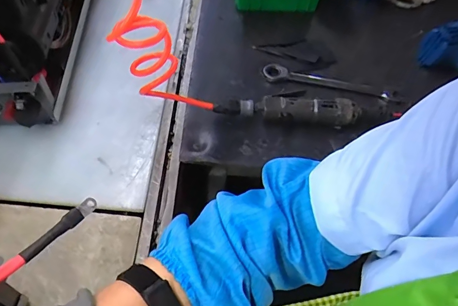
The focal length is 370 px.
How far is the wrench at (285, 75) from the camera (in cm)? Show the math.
Edge pixels: (262, 71), (397, 96)
True size across the line of sight ~ 23.7 cm
Size in pixels = sqrt((397 - 262)**2 + (96 - 71)**2) = 137 px
Depth = focal length * true size / size in pixels = 370 * 23.7 / 137 = 64.0 cm
